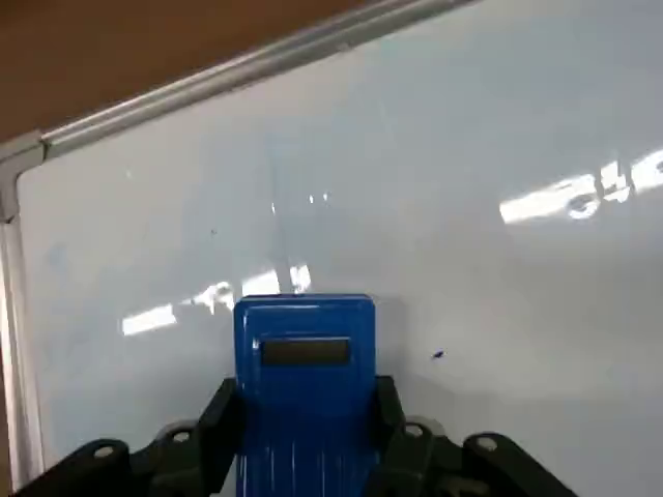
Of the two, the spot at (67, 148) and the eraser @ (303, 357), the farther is the spot at (67, 148).
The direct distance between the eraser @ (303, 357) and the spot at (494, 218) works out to 3.8 inches.
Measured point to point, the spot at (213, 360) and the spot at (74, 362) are 3.2 inches apart.
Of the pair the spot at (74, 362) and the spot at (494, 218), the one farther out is the spot at (74, 362).
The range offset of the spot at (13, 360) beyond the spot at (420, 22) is 1.4 inches.
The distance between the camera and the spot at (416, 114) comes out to 7.0 inches.
